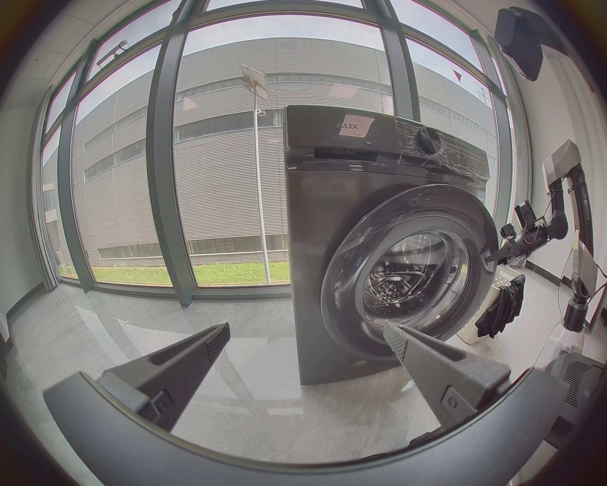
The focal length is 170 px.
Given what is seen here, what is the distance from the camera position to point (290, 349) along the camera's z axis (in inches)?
26.72

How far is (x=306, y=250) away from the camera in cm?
31.8

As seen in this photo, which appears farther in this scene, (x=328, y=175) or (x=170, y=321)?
(x=170, y=321)

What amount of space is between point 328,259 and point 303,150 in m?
0.209

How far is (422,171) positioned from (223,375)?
943 millimetres

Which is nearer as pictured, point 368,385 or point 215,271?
point 368,385

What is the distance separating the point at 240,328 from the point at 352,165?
90.8 cm

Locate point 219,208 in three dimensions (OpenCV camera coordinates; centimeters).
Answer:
(-50.2, -20.1, 91.2)

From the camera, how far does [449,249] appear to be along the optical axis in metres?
0.344

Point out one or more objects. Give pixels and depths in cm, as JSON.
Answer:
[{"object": "machine", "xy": [304, 329], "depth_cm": 38.4}]

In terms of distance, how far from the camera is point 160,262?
96.9 cm

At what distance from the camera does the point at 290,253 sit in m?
0.319

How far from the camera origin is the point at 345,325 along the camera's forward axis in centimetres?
35.2

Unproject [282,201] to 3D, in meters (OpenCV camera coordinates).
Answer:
(-0.119, -0.239, 0.928)

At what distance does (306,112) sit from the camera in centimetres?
23.8

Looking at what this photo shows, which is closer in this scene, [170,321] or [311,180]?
[311,180]

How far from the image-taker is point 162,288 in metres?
1.029

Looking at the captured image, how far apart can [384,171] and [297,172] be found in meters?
0.165
